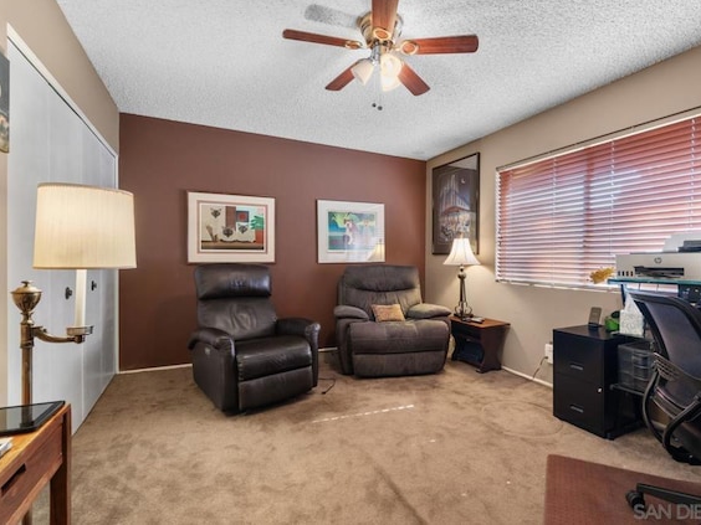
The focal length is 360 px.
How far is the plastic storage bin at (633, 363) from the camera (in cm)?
222.5
